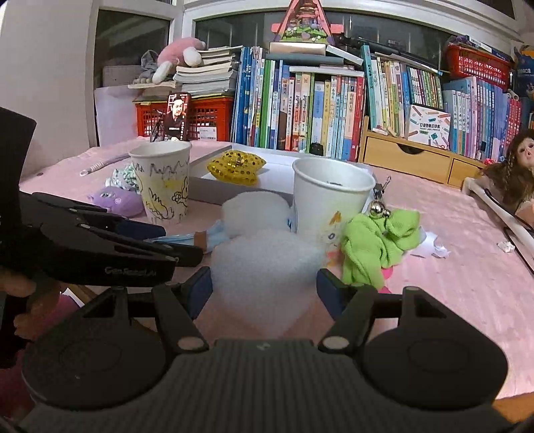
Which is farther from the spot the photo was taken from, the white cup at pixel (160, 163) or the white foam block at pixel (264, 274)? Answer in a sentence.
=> Seen from the camera, of the white cup at pixel (160, 163) and the white foam block at pixel (264, 274) the further one is the white cup.
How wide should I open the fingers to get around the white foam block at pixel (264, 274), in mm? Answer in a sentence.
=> A grasp on the white foam block at pixel (264, 274) requires a jaw opening of about 58 mm.
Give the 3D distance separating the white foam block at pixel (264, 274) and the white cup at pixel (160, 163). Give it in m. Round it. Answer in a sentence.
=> distance from the white foam block at pixel (264, 274) to the white cup at pixel (160, 163) is roughly 0.18 m
